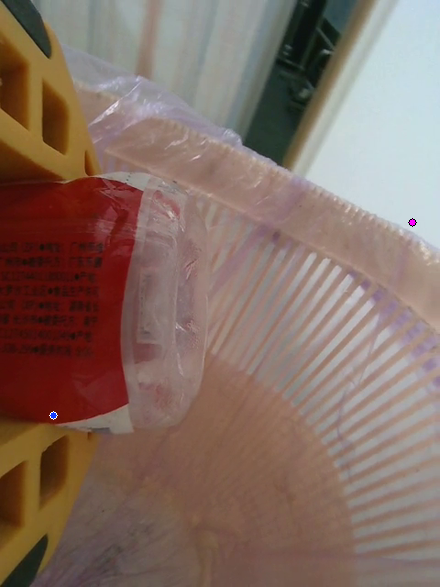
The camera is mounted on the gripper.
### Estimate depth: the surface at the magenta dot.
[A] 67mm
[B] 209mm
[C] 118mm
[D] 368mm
[D] 368mm

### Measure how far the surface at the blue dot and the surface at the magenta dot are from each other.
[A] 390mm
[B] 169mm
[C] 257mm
[A] 390mm

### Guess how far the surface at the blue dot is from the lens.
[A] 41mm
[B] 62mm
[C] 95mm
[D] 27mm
[B] 62mm

